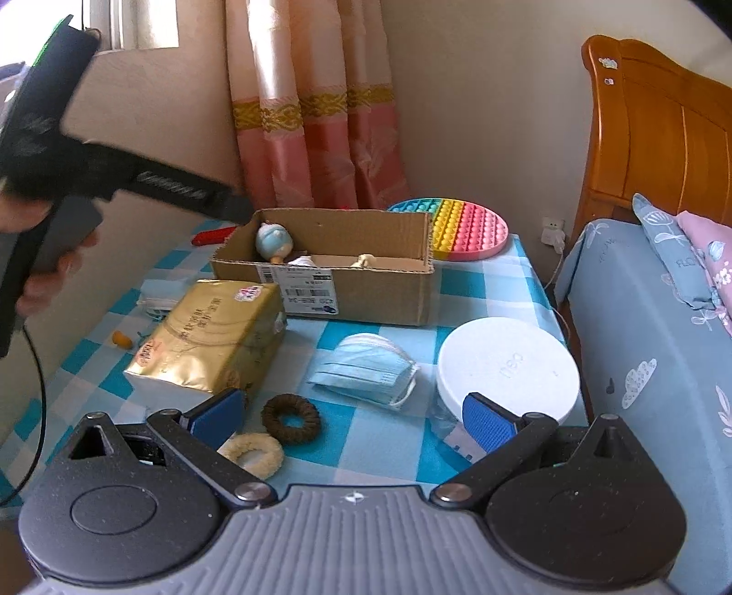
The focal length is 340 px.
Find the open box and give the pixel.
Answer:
[347, 265]

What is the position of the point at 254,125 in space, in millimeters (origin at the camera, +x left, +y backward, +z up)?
(213, -608, 393)

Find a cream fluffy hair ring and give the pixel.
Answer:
(251, 452)

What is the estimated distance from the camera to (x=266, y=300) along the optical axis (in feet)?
0.957

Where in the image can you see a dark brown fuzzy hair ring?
(290, 417)

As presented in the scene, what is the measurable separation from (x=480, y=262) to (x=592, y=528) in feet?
1.416

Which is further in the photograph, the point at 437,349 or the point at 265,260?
the point at 265,260

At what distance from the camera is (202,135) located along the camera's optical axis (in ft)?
1.793

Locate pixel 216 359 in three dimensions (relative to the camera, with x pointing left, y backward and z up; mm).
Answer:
(104, -236, -33)

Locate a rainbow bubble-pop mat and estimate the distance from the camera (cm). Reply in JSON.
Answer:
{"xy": [462, 228], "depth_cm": 48.8}

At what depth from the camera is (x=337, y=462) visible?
233mm

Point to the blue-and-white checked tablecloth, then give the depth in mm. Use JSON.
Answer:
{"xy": [476, 284], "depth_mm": 398}

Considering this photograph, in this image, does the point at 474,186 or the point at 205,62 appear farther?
the point at 474,186

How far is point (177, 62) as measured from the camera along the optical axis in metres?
0.414

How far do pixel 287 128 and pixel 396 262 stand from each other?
33.0cm

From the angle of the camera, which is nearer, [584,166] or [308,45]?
[308,45]

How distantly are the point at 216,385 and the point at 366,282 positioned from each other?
16.3cm

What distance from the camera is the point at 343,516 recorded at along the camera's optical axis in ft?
0.168

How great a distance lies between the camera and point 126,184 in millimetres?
123

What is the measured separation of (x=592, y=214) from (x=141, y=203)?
3.805 ft

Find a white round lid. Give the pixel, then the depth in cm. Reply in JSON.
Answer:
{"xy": [508, 366], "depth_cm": 20.3}

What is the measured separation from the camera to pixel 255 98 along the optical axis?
0.568 m

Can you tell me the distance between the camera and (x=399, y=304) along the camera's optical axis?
1.068 feet
